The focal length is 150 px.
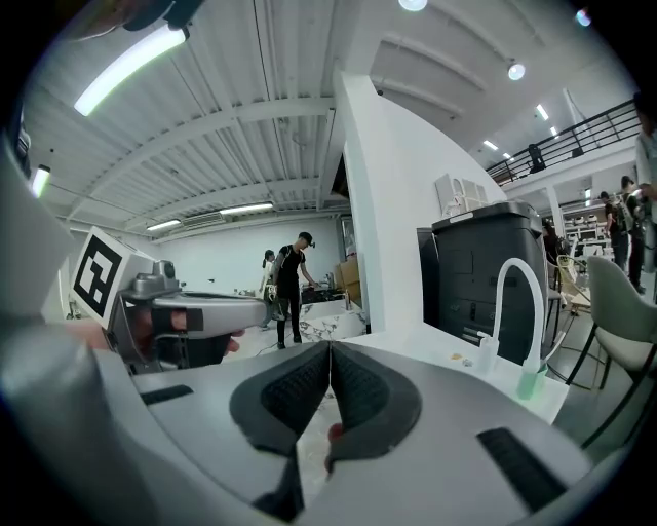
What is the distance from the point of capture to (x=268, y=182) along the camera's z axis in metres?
2.689

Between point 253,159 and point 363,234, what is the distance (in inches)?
83.68

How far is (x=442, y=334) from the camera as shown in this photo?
0.551 meters

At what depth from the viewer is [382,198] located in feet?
2.389

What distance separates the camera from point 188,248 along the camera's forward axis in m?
3.449

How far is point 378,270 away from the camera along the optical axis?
755mm

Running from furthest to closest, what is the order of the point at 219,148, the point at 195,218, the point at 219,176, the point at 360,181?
the point at 195,218, the point at 219,176, the point at 219,148, the point at 360,181

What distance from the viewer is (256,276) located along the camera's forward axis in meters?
3.730

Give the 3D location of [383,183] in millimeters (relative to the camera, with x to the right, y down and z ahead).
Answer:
(272, -419, 731)

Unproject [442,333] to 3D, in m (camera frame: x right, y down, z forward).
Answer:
(0.486, 0.303, 0.555)

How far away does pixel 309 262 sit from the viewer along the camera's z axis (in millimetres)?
3791

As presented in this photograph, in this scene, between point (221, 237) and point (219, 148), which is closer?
point (219, 148)

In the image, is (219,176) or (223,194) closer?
(219,176)

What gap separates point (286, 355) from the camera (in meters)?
0.079

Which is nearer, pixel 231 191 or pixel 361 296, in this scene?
pixel 361 296

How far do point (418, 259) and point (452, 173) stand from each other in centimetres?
222.4

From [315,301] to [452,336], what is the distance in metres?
1.472

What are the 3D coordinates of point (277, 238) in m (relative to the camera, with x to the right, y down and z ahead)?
(-1.358, -0.634, 3.787)

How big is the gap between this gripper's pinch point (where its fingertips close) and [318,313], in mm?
1292

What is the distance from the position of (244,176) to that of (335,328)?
2861 mm

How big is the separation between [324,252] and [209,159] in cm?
297.9

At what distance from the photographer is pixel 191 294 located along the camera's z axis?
12.9 cm

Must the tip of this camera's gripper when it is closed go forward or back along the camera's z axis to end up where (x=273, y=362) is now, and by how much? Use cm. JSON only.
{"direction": "back", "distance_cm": 3.7}

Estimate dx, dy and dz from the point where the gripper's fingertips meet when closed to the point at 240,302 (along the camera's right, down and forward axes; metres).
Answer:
(-0.075, -0.018, 0.020)

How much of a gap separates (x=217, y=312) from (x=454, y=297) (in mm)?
987

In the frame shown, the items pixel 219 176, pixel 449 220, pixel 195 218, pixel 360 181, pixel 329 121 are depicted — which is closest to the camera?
pixel 449 220

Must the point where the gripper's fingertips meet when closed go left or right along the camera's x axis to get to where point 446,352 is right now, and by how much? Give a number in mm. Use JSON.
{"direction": "right", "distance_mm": 441}
